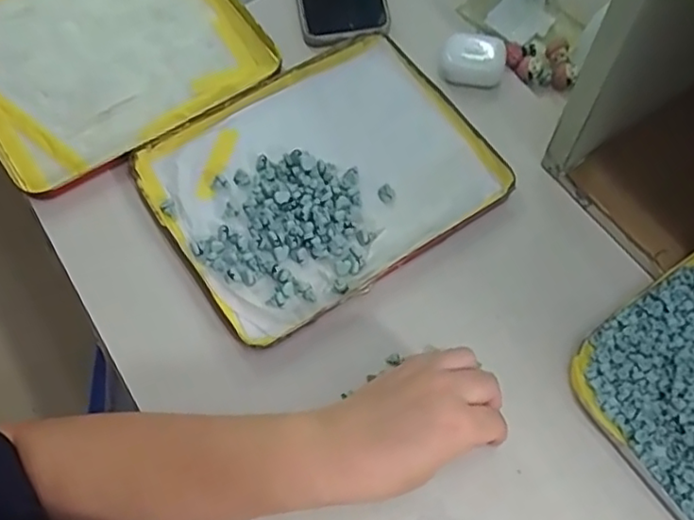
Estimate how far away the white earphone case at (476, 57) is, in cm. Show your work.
Edges: (440, 60), (506, 60)
True span ≈ 5.6 cm
Span in the image = 506 − 440 = 66 px
Focal length ≈ 620 px
Distance from the camera = focal length × true span / span in the image = 620 × 5.6 / 66 = 52.6 cm
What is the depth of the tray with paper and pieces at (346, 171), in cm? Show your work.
Edges: (187, 261), (454, 105)
True span ≈ 24.0 cm
Span in the image = √((454 − 187)² + (261 − 105)²) = 309 px
Distance from the camera = focal length × true span / span in the image = 620 × 24.0 / 309 = 48.2 cm
